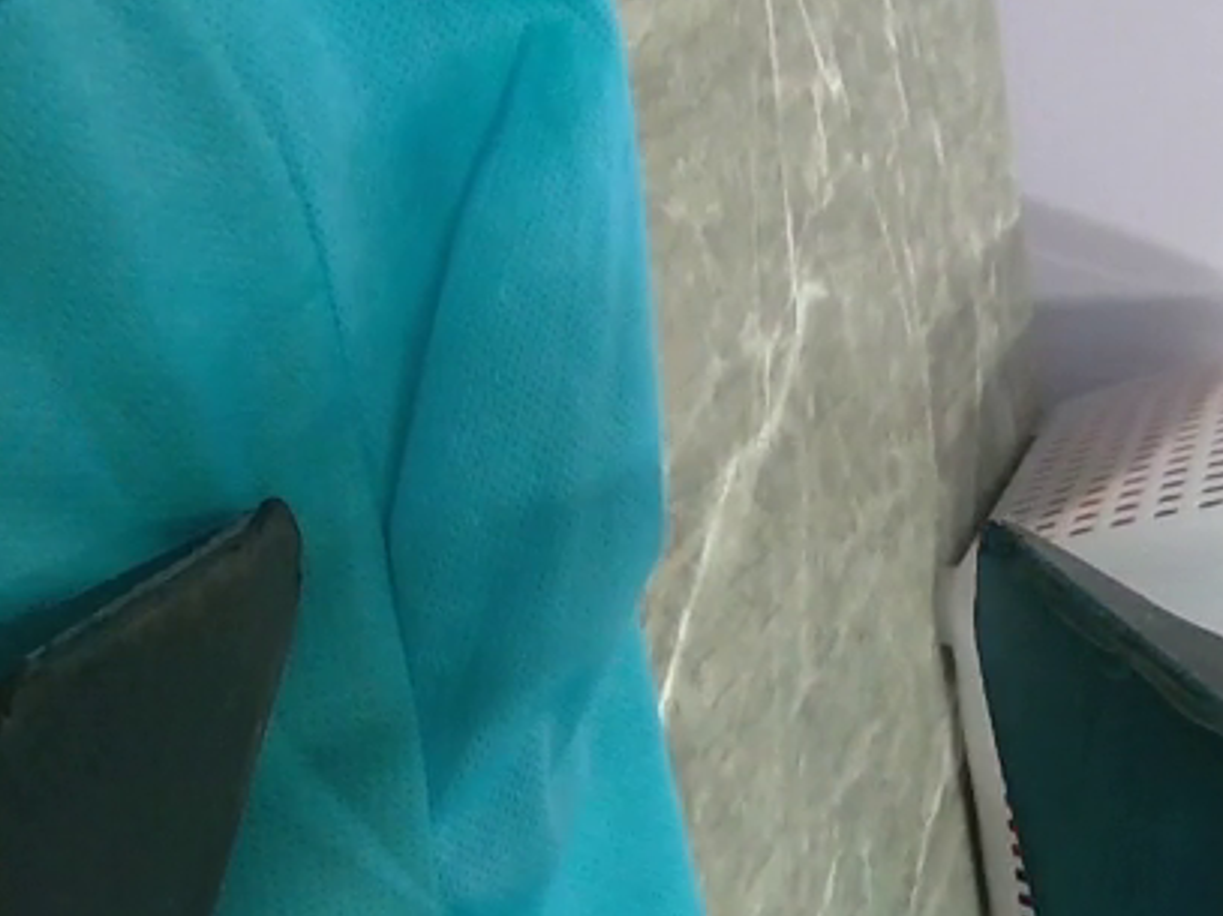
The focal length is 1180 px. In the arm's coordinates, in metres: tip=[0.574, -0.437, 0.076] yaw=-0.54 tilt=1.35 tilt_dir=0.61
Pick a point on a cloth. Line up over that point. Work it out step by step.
Cloth: pixel (178, 139)
Where the gripper would land: (420, 549)
Offset right in the image ≈ -0.044 m
Offset up in the image ≈ 0.045 m
Image right, in the arm's axes = (cos(yaw), sin(yaw)) = (cos(-0.54), sin(-0.54)) = (0.858, -0.514)
Image up, in the arm's axes = (-sin(yaw), cos(yaw)) = (0.514, 0.858)
Move = offset right × image right + offset up × image up = -0.044 × (0.858, -0.514) + 0.045 × (0.514, 0.858) = (-0.015, 0.061) m
Target = tip + move = (0.574, -0.437) + (-0.015, 0.061) = (0.559, -0.376) m
Distance to move = √((-0.015)² + 0.061²) = 0.063 m
Lined up before moving (within 0.02 m)? 0.063 ≥ 0.02, so no
